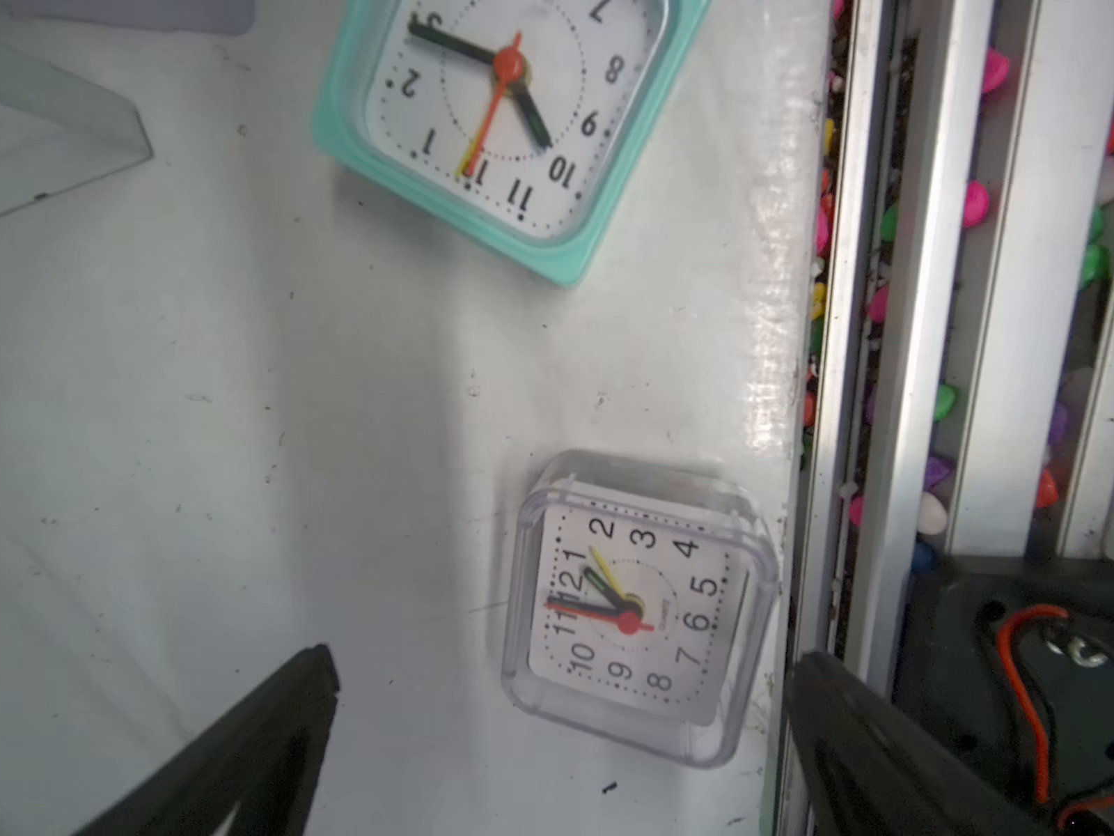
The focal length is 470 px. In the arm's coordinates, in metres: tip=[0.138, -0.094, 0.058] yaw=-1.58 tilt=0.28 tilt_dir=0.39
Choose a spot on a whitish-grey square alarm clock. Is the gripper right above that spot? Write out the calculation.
Whitish-grey square alarm clock: at (638, 612)
Where the gripper would land: (582, 589)
Gap right in the image ≈ 0.015 m
Gap up in the image ≈ -0.005 m
Image right, in the arm's axes = (cos(yaw), sin(yaw)) = (cos(-1.58), sin(-1.58)) = (-0.009, -1.000)
Image up, in the arm's axes = (-sin(yaw), cos(yaw)) = (1.000, -0.009)
Move = gap right * image right + gap up * image up = 0.015 * (-0.009, -1.000) + (-0.005) * (1.000, -0.009) = (-0.005, -0.015) m
Target = tip + move = (0.138, -0.094) + (-0.005, -0.015) = (0.133, -0.109) m
Length of the move = sqrt((-0.005)^2 + (-0.015)^2) = 0.016 m
Lined up (within 0.02 m)? 0.016 < 0.02, so yes
